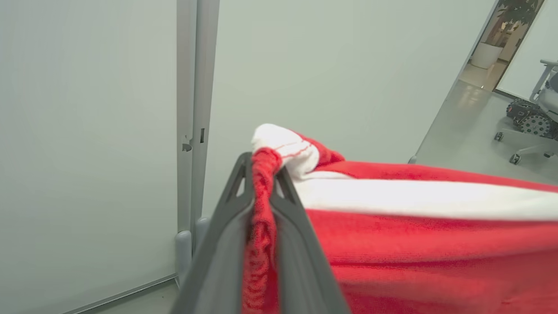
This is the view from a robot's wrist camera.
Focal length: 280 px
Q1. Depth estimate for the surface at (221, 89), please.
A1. 495 millimetres.

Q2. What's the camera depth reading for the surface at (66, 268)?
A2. 495 millimetres.

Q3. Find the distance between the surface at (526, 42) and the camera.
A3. 2780 millimetres.

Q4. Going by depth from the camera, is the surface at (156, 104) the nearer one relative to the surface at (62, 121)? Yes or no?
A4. No.

